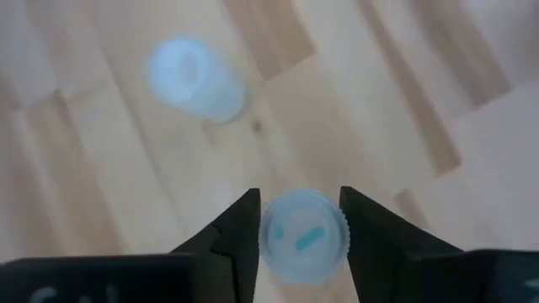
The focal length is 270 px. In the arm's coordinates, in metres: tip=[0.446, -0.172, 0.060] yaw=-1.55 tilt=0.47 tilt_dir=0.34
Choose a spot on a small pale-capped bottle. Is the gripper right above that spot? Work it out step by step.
Small pale-capped bottle: pixel (303, 236)
Spot straight below the gripper: (297, 202)
Gap right in the image ≈ 0.003 m
Gap up in the image ≈ -0.010 m
Image right, in the arm's axes = (cos(yaw), sin(yaw)) = (cos(-1.55), sin(-1.55)) = (0.021, -1.000)
Image up, in the arm's axes = (-sin(yaw), cos(yaw)) = (1.000, 0.021)
Move = gap right * image right + gap up * image up = 0.003 * (0.021, -1.000) + (-0.010) * (1.000, 0.021) = (-0.010, -0.003) m
Goal = tip + move = (0.446, -0.172) + (-0.010, -0.003) = (0.436, -0.175) m
Distance to move = sqrt((-0.010)^2 + (-0.003)^2) = 0.010 m
Lined up (within 0.02 m)? 0.010 < 0.02, so yes
